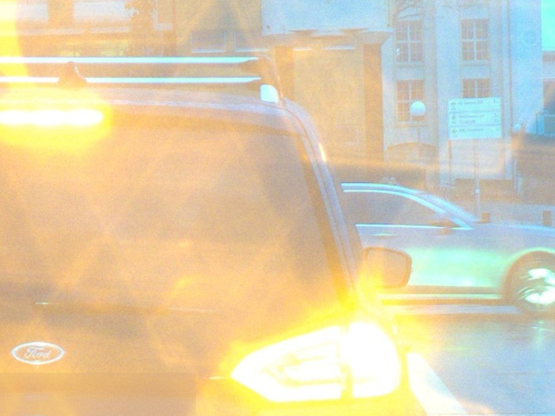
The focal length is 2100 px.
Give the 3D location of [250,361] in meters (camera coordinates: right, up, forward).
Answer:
(-0.06, -0.35, 4.77)

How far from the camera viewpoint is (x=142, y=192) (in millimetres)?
4801

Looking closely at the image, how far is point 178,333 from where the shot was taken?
185 inches

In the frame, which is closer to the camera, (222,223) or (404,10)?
(222,223)

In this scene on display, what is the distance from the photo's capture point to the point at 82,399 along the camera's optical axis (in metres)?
4.74

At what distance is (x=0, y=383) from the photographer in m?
4.74

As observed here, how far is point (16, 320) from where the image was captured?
4746 millimetres

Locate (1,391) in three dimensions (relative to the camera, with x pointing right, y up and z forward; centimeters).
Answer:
(-62, -41, 474)

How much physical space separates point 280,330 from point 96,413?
46cm

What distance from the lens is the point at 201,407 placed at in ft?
15.4

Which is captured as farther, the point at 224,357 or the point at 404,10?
the point at 404,10

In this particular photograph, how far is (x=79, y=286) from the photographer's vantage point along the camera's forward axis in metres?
4.75

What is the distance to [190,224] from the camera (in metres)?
4.82

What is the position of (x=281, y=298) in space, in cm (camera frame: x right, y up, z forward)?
(1, -20, 473)

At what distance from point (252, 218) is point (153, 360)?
1.55ft

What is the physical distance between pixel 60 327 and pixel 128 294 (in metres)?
0.17

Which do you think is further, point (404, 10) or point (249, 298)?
point (404, 10)

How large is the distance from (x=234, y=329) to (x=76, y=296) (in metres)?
0.36

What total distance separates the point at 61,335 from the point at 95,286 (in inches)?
5.3

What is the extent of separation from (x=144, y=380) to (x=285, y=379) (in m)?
0.33

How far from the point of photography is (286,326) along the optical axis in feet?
15.8
